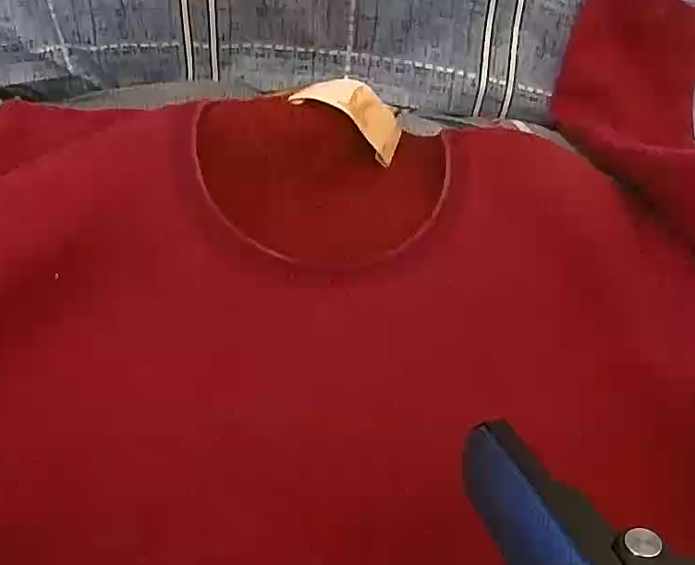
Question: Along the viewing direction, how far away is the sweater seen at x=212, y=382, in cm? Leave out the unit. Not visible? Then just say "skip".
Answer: 14.6

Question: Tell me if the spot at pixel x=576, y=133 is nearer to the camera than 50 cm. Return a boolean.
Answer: true

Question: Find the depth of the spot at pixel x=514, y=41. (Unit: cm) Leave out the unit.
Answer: 26.6

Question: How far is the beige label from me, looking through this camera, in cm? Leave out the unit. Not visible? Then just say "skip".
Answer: 20.8

